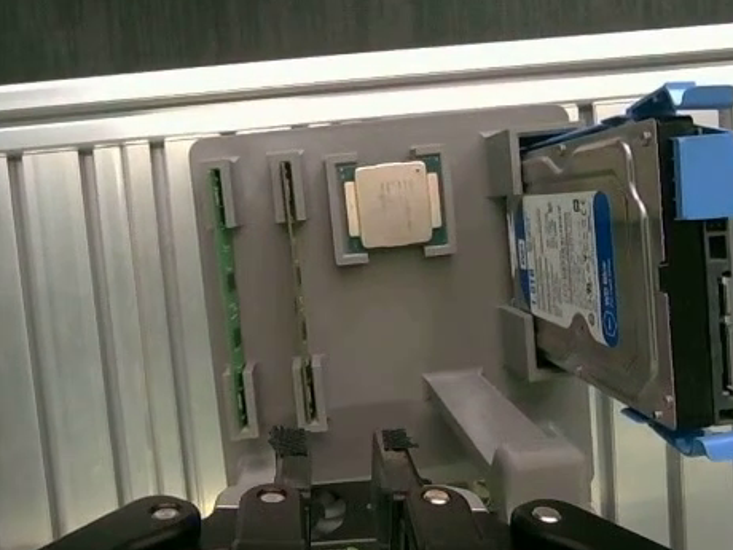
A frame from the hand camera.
> please estimate depth for the hard drive located at (603, 279)
244 mm
> Based on this photo, what's the distance between the grey tray located at (445, 327) and the hard drive located at (603, 279)?
121 mm
> How far off is the grey tray located at (445, 327) from whoever took this picture?
352 mm
> What depth would a depth sensor at the camera report for point (155, 445)?
350 mm
> Guess how far point (429, 498) is from the lens.
109 mm
> What's the camera's distance to the silver processor chip located at (391, 204)?
329 mm
> Which is nearest the camera out of point (599, 418) and point (429, 547)?
point (429, 547)
> Tell me the distance from the viewpoint to point (7, 113).
324 mm
